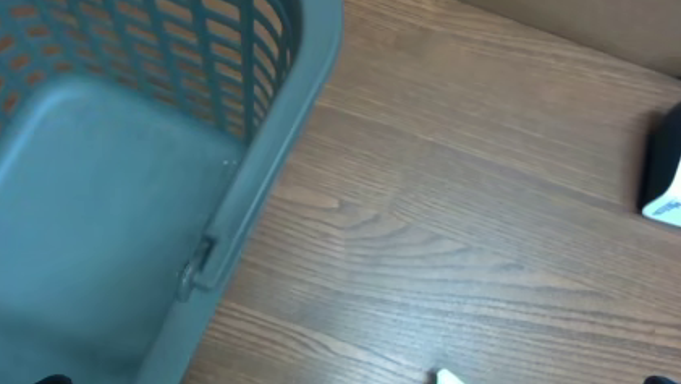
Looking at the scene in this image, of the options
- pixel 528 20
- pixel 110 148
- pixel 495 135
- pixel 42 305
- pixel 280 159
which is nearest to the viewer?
pixel 280 159

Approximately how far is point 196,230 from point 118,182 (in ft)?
0.278

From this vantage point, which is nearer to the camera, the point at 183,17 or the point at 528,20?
the point at 183,17

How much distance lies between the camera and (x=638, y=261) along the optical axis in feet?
1.665

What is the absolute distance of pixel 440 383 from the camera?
444mm

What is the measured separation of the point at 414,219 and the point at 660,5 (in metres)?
0.303

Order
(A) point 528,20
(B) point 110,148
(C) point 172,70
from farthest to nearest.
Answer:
1. (A) point 528,20
2. (B) point 110,148
3. (C) point 172,70

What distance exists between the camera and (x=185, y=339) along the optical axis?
0.200 metres

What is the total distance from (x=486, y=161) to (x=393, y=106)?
107 mm

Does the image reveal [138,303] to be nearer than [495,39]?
Yes

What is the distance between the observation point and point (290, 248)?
487 mm

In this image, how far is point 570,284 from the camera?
0.497 metres

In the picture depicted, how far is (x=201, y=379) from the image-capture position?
0.449m

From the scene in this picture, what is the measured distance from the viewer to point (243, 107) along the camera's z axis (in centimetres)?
42.0

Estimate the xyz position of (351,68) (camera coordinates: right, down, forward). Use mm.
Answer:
(12, -124, 542)

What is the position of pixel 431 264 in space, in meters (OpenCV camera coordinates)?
(0.085, 0.069, 0.492)

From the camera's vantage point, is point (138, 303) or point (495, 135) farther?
point (495, 135)

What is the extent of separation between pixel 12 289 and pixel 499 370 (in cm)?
43.6

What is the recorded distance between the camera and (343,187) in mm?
507

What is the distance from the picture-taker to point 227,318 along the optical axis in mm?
465

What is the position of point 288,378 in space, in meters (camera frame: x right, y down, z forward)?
(-0.046, 0.164, 0.455)

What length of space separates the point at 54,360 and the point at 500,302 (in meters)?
0.398

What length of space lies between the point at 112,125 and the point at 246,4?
260 mm
